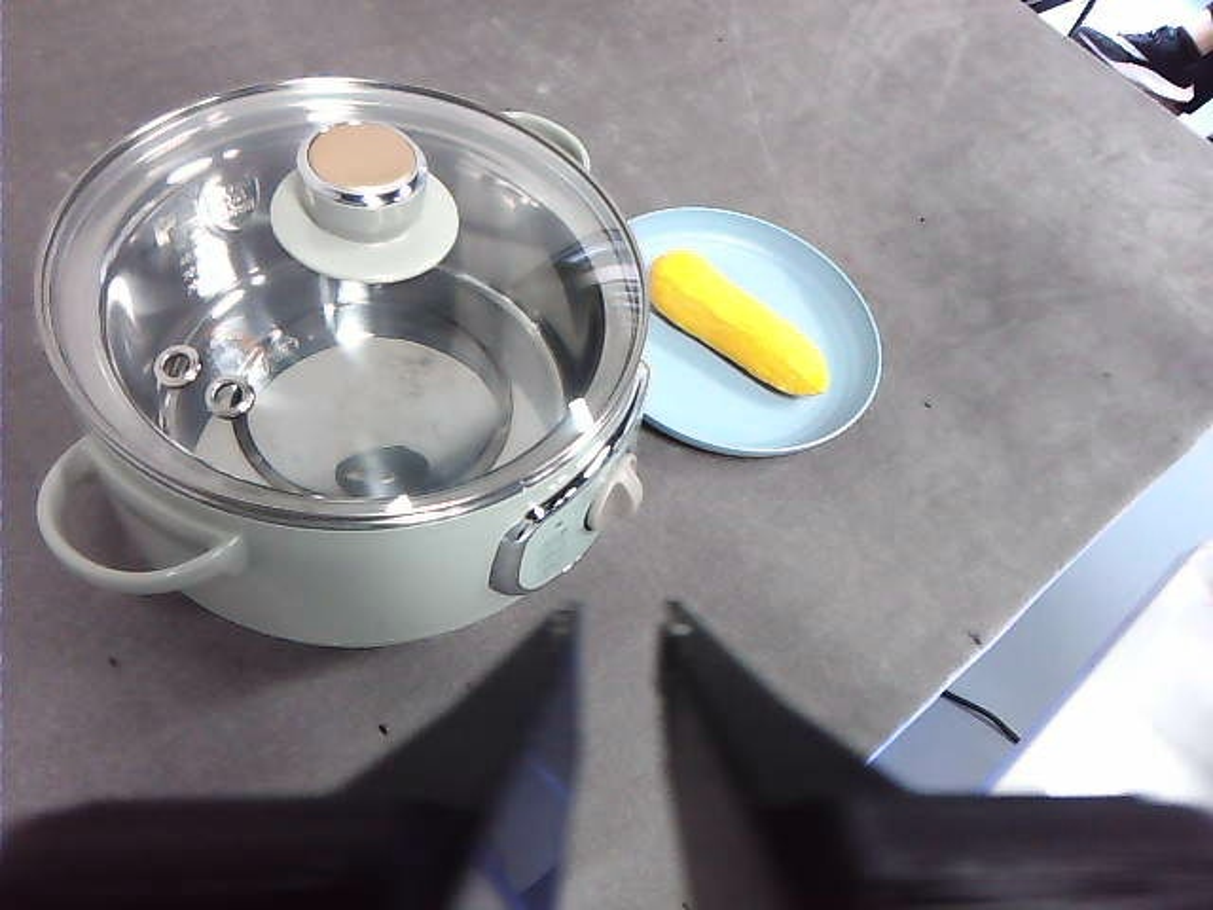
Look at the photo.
[request] To remove the part of the pot @ (x=343, y=317) from the shot by discarding one half, right or left, which half goes?
[reply] Left
[request] Which would leave more of the scene visible when the robot holds it up to its camera, the corn or the pot @ (x=343, y=317)?
[reply] The corn
